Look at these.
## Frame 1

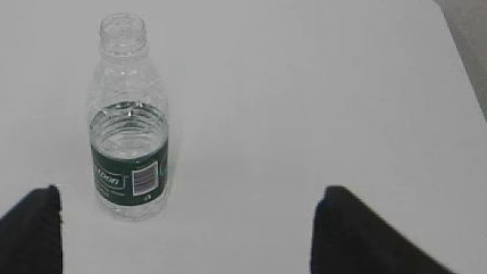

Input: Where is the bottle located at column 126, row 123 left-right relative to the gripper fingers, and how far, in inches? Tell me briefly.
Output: Close to 1.4 inches to the left.
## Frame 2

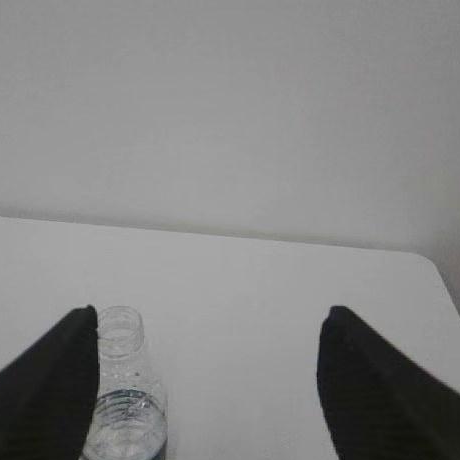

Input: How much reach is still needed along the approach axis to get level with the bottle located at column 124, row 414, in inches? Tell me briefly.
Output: 5.0 inches more.
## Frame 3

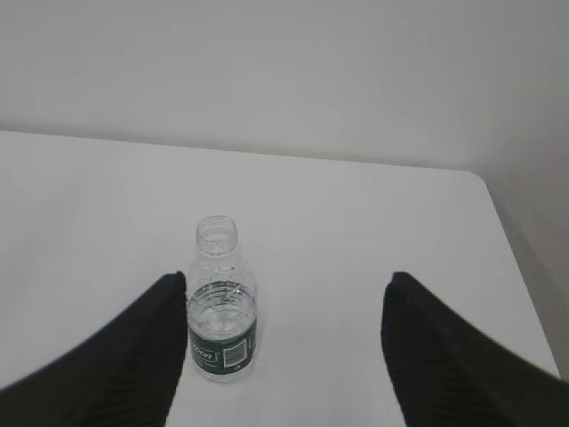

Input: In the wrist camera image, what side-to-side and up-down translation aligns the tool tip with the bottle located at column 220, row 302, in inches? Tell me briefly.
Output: 1.7 inches to the left and 5.5 inches down, then it's aligned.
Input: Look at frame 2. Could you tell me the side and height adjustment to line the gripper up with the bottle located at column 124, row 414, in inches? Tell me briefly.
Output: It needs 1.9 inches to the left and 6.2 inches down.
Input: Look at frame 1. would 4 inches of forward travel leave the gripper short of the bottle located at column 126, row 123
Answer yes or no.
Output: Yes
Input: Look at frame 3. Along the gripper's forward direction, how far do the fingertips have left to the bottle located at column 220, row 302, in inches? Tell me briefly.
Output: About 6.8 inches.
